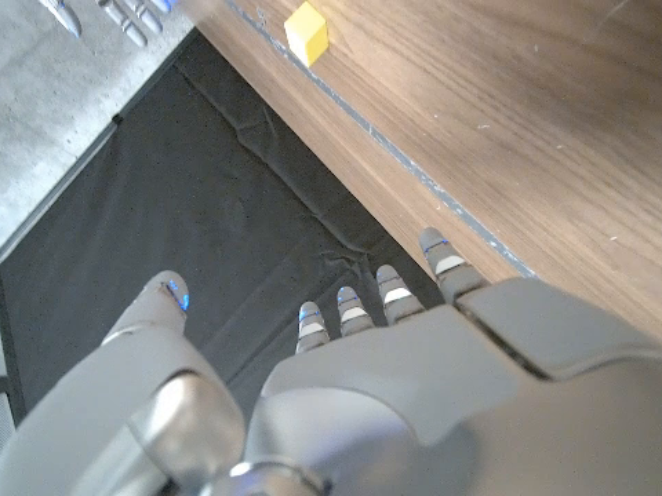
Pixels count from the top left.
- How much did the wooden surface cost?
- Can't tell from the photo
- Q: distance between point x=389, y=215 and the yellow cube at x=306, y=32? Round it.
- Roughly 0.28 m.
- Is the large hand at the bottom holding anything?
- No, it looks empty, with the thumb apart from the fingers.
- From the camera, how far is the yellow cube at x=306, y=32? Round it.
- That's 0.24 m.
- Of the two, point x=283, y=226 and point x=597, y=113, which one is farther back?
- The more distant is point x=283, y=226.
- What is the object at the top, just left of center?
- A small yellow block
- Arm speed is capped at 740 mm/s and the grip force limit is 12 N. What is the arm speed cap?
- 740 mm/s
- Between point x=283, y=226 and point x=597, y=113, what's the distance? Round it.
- Looks like 0.51 m.
